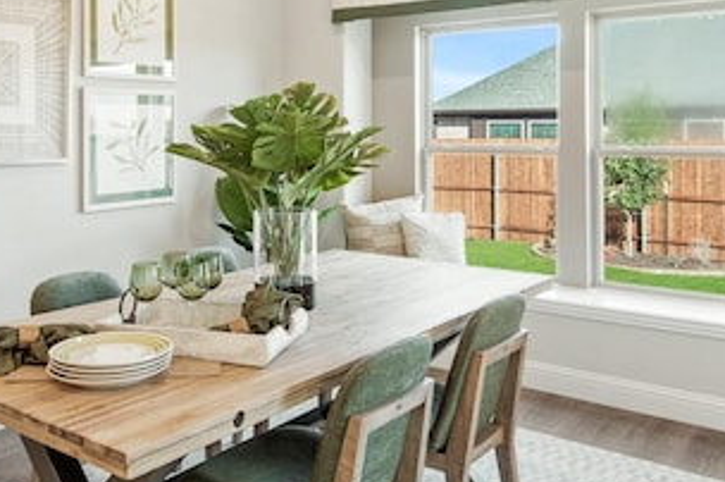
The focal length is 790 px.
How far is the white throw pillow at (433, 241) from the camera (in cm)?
431.6
